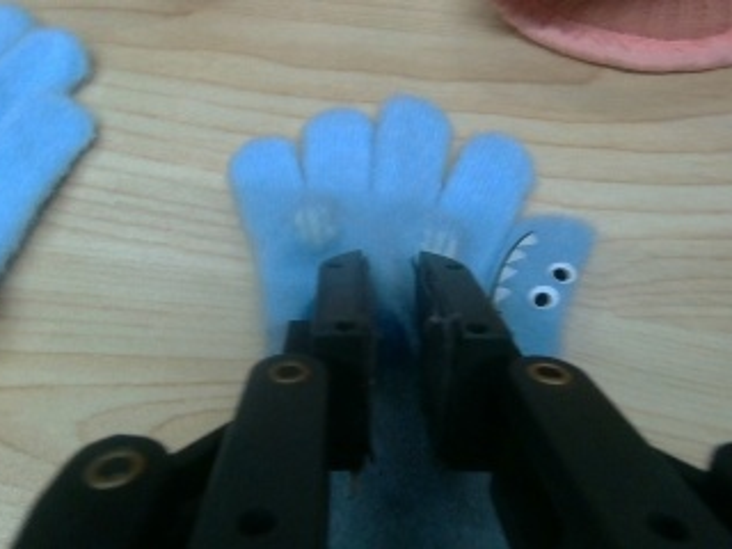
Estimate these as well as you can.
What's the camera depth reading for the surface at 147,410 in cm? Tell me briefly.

About 10.8 cm.

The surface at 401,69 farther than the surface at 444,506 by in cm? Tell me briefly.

Around 7.1 cm deeper.

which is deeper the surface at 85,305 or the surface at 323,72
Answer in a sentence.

That's the surface at 323,72.

